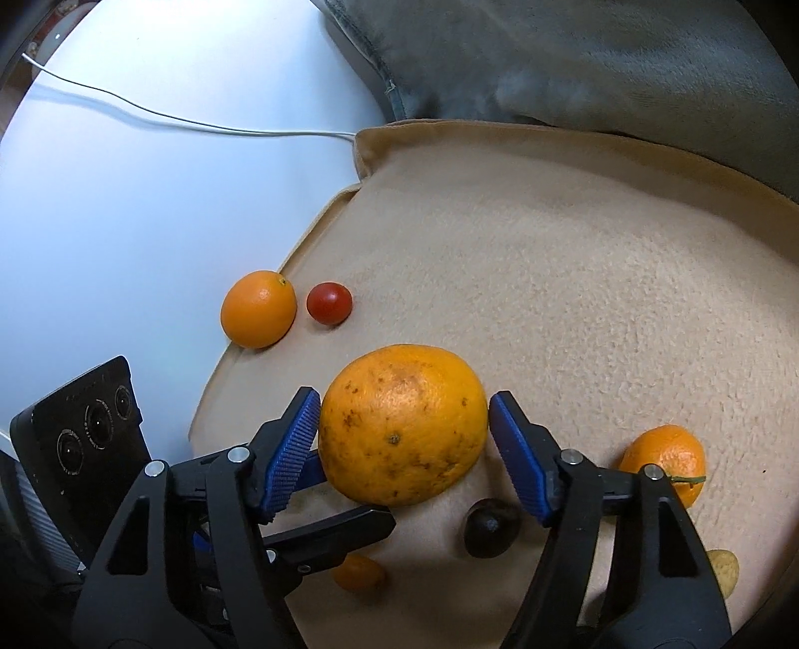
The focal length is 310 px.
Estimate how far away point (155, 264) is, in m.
0.211
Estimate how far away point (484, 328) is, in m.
0.157
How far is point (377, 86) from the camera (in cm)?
25.2
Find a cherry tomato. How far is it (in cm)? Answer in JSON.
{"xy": [328, 303], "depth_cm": 21.0}
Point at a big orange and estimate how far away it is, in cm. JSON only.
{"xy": [259, 309], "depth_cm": 23.5}
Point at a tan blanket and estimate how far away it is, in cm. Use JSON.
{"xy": [617, 282], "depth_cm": 12.3}
